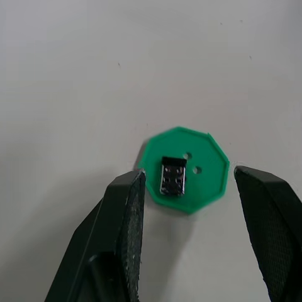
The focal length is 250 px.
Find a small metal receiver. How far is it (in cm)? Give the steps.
Location: (173, 177)
Endpoints: (171, 195), (174, 157)
Size in the image = sqrt((174 - 171)^2 + (195 - 157)^2) = 38 px
Physical size: about 1.9 cm
Depth = focal length * physical size / size in the image = 250 * 1.9 / 38 = 12.5 cm
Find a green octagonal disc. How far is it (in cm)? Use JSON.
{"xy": [186, 168], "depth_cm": 12.6}
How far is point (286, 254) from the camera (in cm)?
6.2
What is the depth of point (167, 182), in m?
0.120
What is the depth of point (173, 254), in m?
0.109
